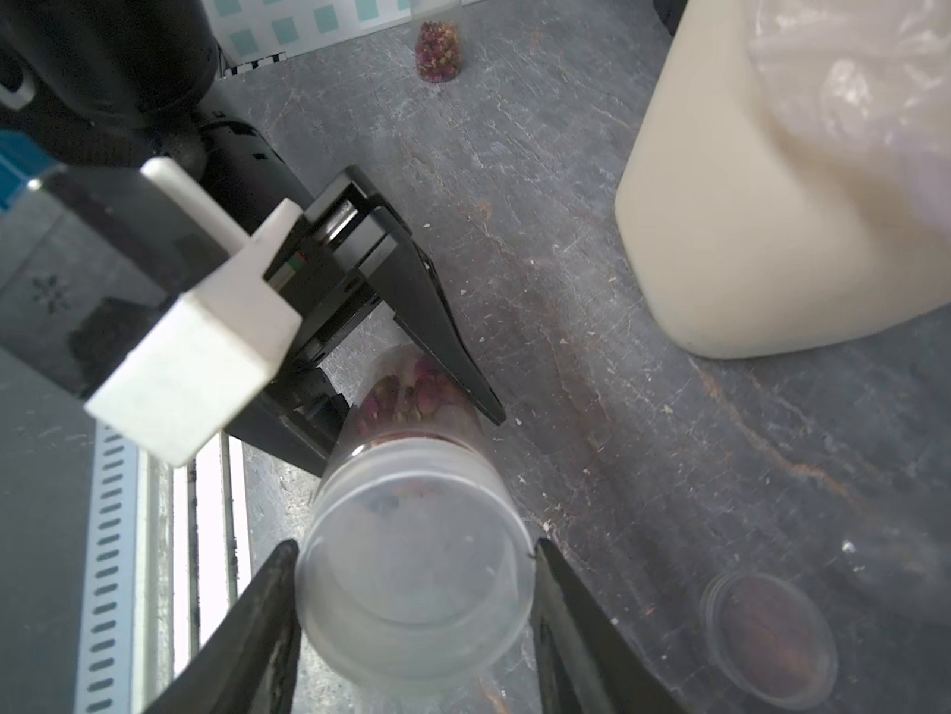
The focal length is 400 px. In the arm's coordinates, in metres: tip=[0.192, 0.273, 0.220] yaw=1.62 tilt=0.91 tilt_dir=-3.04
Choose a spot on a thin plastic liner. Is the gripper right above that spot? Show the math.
Thin plastic liner: pixel (877, 72)
Spot straight below the gripper: (420, 573)
Error right in the image ~ 0.138 m
Error up in the image ~ 0.127 m
Image right, in the arm's axes = (cos(yaw), sin(yaw)) = (cos(1.62), sin(1.62)) = (-0.049, 0.999)
Image up, in the arm's axes = (-sin(yaw), cos(yaw)) = (-0.999, -0.049)
Move = error right * image right + error up * image up = 0.138 * (-0.049, 0.999) + 0.127 * (-0.999, -0.049) = (-0.134, 0.132) m
Target = tip + move = (0.192, 0.273) + (-0.134, 0.132) = (0.058, 0.405) m
Distance to move = sqrt((-0.134)**2 + 0.132**2) = 0.188 m
Lined up (within 0.02 m)? 0.188 >= 0.02, so no
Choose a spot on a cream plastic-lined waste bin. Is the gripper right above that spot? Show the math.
Cream plastic-lined waste bin: pixel (781, 251)
Spot straight below the gripper: (420, 573)
Error right in the image ~ 0.181 m
Error up in the image ~ 0.136 m
Image right, in the arm's axes = (cos(yaw), sin(yaw)) = (cos(1.62), sin(1.62)) = (-0.049, 0.999)
Image up, in the arm's axes = (-sin(yaw), cos(yaw)) = (-0.999, -0.049)
Move = error right * image right + error up * image up = 0.181 * (-0.049, 0.999) + 0.136 * (-0.999, -0.049) = (-0.145, 0.174) m
Target = tip + move = (0.192, 0.273) + (-0.145, 0.174) = (0.047, 0.447) m
Distance to move = sqrt((-0.145)**2 + 0.174**2) = 0.226 m
Lined up (within 0.02 m)? 0.226 >= 0.02, so no
